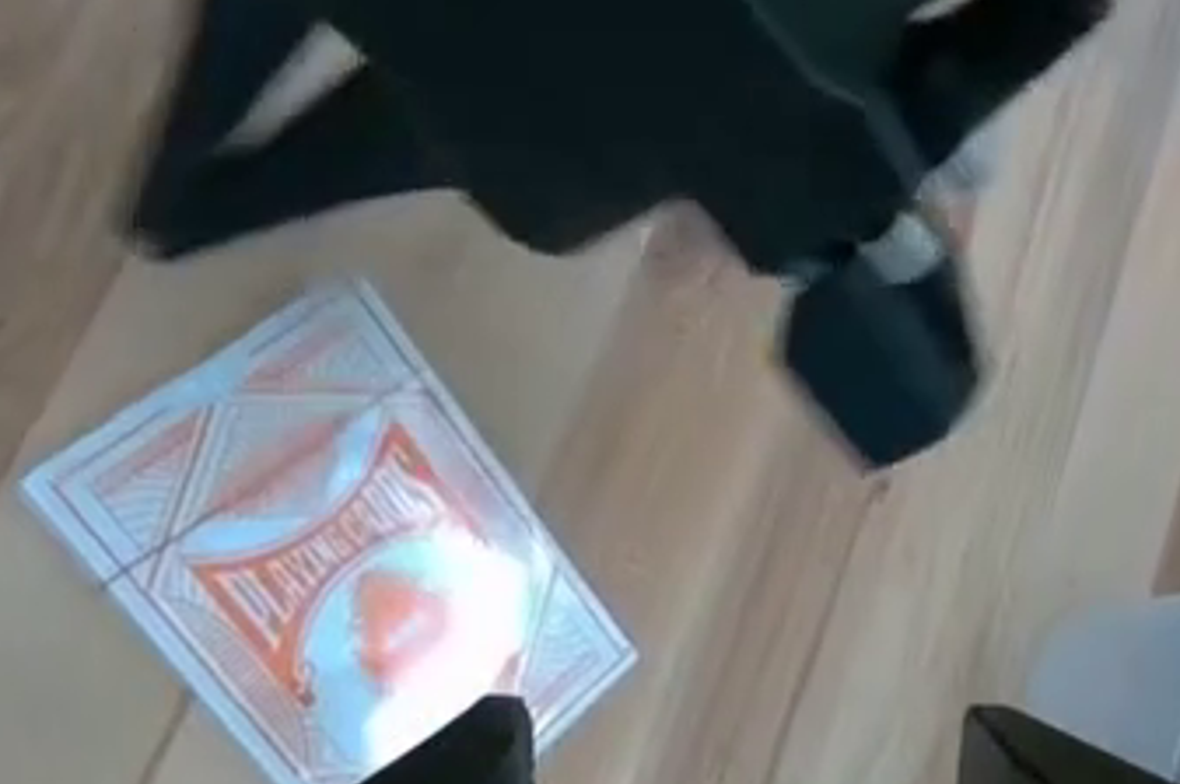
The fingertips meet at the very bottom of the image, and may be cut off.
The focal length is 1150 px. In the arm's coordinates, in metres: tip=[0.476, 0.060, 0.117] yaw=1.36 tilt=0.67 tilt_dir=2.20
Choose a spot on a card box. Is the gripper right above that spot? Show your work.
Card box: at (327, 579)
Going straight down, the gripper lands at: (391, 718)
Error right in the image ≈ -0.013 m
Error up in the image ≈ 0.026 m
Image right, in the arm's axes = (cos(yaw), sin(yaw)) = (cos(1.36), sin(1.36)) = (0.209, 0.978)
Image up, in the arm's axes = (-sin(yaw), cos(yaw)) = (-0.978, 0.209)
Move = error right × image right + error up × image up = -0.013 × (0.209, 0.978) + 0.026 × (-0.978, 0.209) = (-0.028, -0.007) m
New position = tip + move = (0.476, 0.060) + (-0.028, -0.007) = (0.448, 0.053) m
Length of the move = √((-0.028)² + (-0.007)²) = 0.029 m
Lined up (within 0.02 m)? 0.029 ≥ 0.02, so no
